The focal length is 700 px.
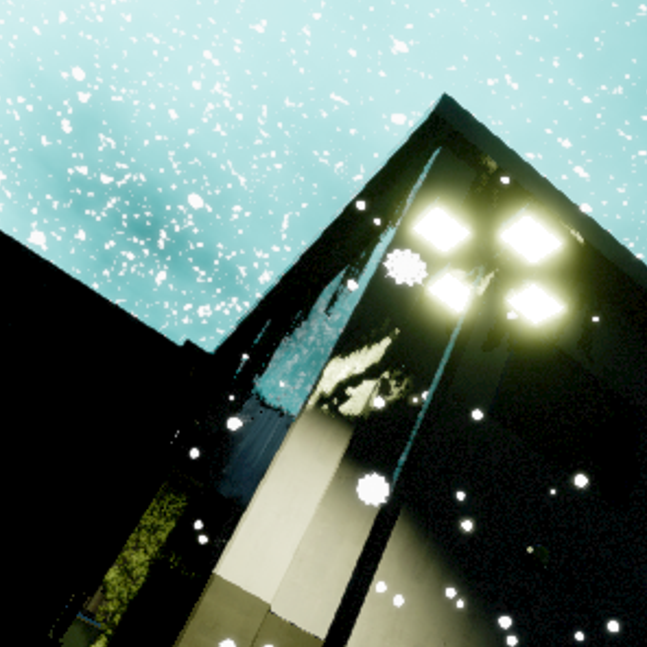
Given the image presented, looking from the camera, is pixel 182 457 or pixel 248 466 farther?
pixel 182 457

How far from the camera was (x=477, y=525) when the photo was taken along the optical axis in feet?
41.2

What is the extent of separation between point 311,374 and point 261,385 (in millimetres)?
7956

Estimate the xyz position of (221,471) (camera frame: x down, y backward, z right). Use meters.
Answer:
(3.60, -17.23, -2.42)

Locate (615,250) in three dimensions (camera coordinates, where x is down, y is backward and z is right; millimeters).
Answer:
(-1703, -15707, 6796)

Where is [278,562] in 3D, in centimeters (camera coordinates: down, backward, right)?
(353, -1029, -64)

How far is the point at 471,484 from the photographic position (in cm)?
1283

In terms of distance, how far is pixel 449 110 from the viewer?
48.8 ft

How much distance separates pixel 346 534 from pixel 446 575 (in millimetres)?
2063

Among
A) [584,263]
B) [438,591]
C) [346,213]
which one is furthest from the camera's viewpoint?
[346,213]

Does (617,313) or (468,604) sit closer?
(468,604)

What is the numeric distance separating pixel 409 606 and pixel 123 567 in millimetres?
4688

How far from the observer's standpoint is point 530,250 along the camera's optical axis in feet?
30.2

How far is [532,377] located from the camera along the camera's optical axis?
1454 centimetres

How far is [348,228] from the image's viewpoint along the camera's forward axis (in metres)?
18.6

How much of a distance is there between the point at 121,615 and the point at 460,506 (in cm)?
594

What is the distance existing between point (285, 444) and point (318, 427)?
0.65m

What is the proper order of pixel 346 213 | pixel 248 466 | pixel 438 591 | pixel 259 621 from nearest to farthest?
pixel 259 621 < pixel 438 591 < pixel 248 466 < pixel 346 213

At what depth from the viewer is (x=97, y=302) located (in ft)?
9.16

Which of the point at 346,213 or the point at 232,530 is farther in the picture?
the point at 346,213

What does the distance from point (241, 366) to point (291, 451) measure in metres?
11.7

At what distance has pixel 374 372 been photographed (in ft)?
40.1

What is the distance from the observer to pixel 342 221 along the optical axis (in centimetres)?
1852
